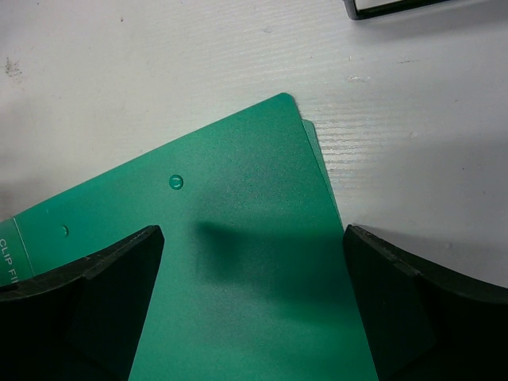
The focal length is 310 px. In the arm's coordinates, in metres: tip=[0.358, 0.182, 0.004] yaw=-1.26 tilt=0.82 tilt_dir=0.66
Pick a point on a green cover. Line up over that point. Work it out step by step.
Green cover: at (246, 262)
Where the gripper would land: (254, 230)
Offset right in the picture: about -0.005 m
Offset up in the picture: about -0.016 m
Picture right, in the arm's axes = (cos(yaw), sin(yaw)) = (cos(-1.26), sin(-1.26)) = (0.306, -0.952)
Picture up, in the arm's axes = (-sin(yaw), cos(yaw)) = (0.952, 0.306)
Move = offset right * picture right + offset up * picture up = -0.005 * (0.306, -0.952) + (-0.016) * (0.952, 0.306) = (-0.017, 0.000) m
New position = tip + move = (0.358, 0.182) + (-0.017, 0.000) = (0.341, 0.182) m
Length of the move = sqrt((-0.017)^2 + 0.000^2) = 0.017 m
Lined up to begin with (within 0.02 m)? 0.017 < 0.02, so yes
